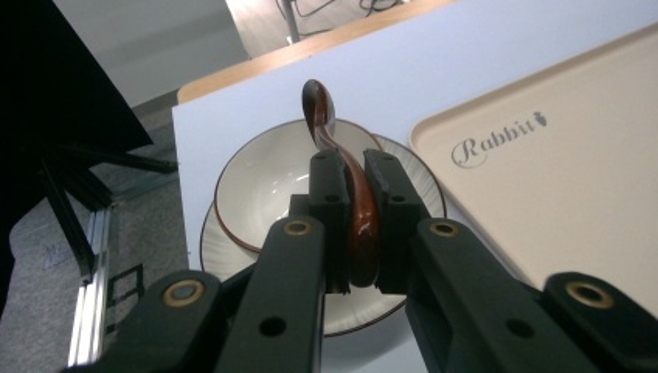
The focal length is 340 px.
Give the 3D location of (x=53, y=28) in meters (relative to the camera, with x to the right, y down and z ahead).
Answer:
(-0.801, -0.459, 0.972)

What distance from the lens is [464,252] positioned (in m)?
0.069

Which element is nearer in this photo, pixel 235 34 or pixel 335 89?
pixel 335 89

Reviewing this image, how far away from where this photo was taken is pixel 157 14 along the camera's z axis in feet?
4.856

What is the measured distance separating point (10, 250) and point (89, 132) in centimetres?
43.6

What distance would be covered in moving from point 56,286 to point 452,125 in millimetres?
1365

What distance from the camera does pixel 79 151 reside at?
1173 millimetres

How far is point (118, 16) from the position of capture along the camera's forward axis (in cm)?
142.3

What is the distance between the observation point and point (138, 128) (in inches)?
49.88

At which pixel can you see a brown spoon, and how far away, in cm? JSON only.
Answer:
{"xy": [363, 227], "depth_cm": 9.0}

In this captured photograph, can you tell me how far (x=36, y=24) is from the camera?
0.948 meters

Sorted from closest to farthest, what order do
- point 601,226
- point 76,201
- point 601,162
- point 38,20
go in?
point 601,226
point 601,162
point 38,20
point 76,201

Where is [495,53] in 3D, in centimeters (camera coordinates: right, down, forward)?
(19.8, -15.8, 39.7)

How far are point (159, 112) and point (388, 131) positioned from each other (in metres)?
1.673

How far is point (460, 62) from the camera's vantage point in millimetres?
398

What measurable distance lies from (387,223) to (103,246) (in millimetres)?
1368

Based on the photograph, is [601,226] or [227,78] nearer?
[601,226]

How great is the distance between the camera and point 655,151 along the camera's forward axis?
264mm
